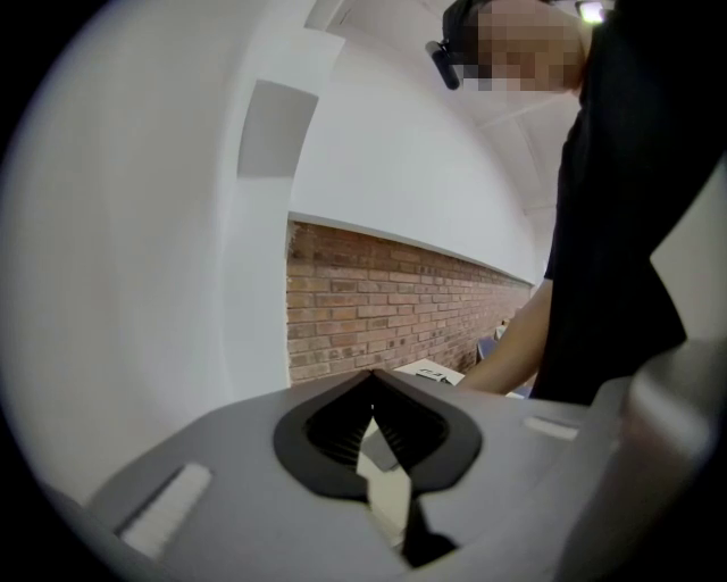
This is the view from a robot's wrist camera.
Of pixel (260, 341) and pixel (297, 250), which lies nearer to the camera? Pixel (260, 341)
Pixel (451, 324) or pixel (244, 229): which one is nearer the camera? Pixel (244, 229)
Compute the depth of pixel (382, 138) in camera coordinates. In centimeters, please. About 60.0 centimetres
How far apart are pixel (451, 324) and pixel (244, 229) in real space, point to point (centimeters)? About 130.5 centimetres
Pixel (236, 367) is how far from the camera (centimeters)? About 35.1 centimetres
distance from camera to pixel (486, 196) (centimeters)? About 123.0 centimetres
